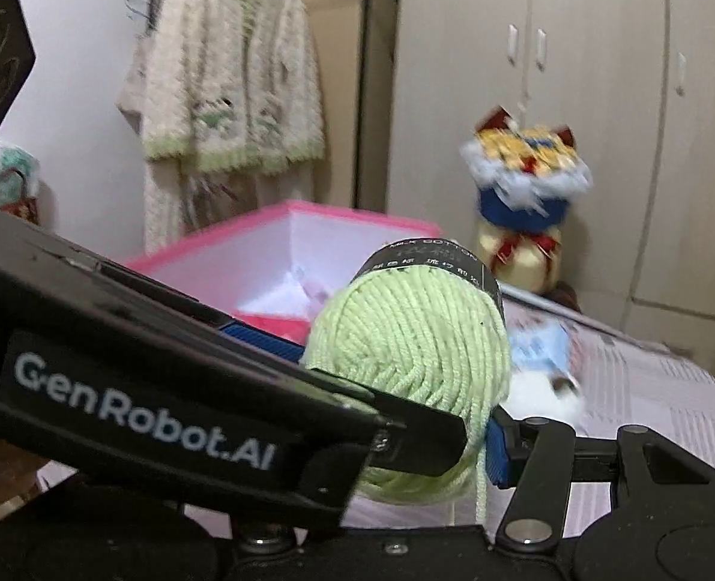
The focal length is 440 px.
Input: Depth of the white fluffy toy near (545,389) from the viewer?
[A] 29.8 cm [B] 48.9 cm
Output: [A] 29.8 cm
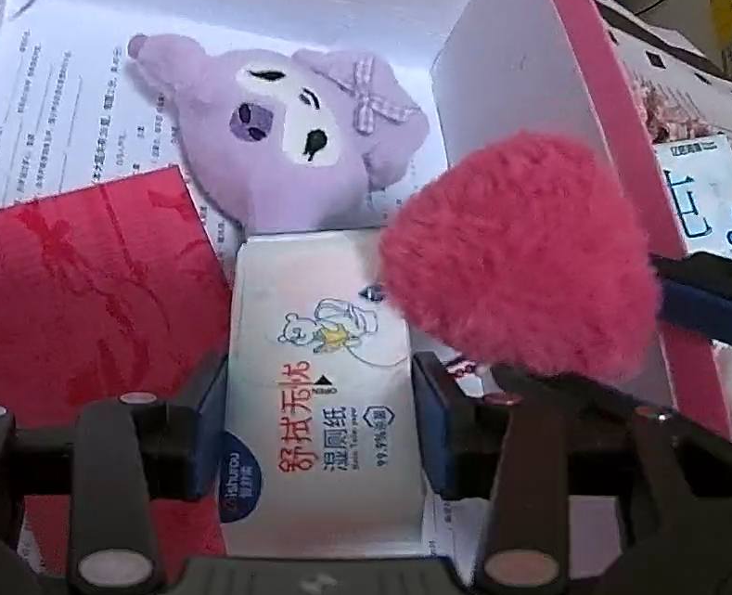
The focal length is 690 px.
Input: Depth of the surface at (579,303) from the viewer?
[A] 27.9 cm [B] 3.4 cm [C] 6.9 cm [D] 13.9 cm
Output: [D] 13.9 cm
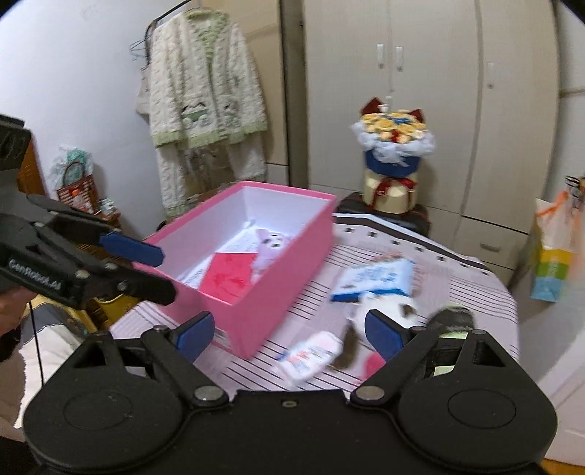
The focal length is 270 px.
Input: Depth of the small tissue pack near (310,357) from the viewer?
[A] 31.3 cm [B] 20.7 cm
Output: [A] 31.3 cm
